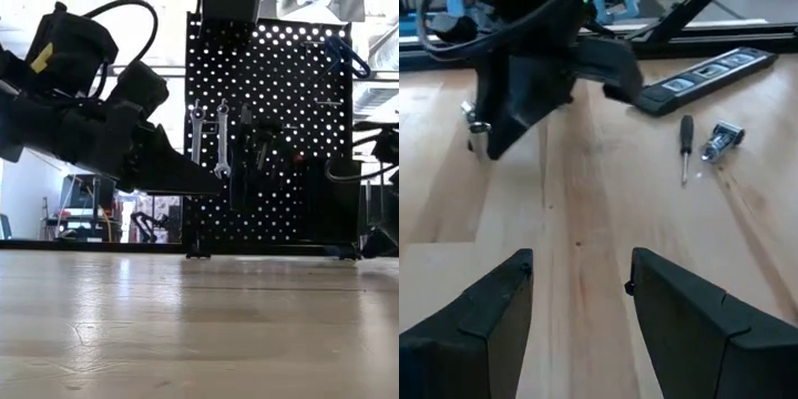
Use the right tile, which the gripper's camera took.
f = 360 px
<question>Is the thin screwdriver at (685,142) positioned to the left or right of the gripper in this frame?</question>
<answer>It's right for the thin screwdriver at (685,142).</answer>
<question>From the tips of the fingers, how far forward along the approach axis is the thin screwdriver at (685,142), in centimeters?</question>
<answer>Close to 20.0 cm.</answer>
